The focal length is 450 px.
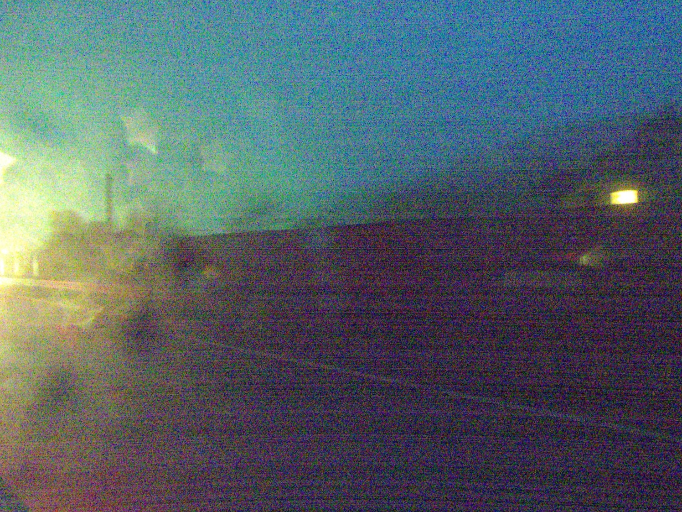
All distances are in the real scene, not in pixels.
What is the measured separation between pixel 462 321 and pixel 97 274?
14459 millimetres

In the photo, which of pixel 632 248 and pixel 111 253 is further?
pixel 111 253

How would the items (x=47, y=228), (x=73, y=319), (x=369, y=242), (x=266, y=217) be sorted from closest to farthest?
(x=369, y=242) → (x=266, y=217) → (x=73, y=319) → (x=47, y=228)

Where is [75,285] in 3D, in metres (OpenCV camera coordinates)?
(-9.45, 1.04, 16.44)

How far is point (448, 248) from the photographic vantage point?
752cm

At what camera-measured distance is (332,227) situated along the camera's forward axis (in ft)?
30.5

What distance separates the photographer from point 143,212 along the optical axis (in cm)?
1469

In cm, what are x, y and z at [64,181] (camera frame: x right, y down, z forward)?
(-215, -56, 357)

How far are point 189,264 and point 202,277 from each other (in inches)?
31.3

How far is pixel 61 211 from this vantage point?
1916 centimetres

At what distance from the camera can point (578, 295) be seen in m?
6.18

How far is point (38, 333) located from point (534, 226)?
10.1 m

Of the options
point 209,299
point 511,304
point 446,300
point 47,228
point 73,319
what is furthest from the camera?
point 47,228

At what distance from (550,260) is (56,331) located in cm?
1016

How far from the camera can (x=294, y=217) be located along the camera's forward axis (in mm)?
10267

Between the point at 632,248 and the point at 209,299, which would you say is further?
the point at 209,299

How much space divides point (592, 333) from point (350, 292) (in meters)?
4.67

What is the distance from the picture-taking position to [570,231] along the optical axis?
6.21 meters

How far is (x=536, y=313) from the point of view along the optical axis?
18.1 ft

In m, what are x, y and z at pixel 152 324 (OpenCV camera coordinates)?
(-4.95, 1.74, 12.06)

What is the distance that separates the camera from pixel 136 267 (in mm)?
14074

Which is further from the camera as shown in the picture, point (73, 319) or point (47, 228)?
point (47, 228)

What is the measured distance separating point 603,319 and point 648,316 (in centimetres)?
51
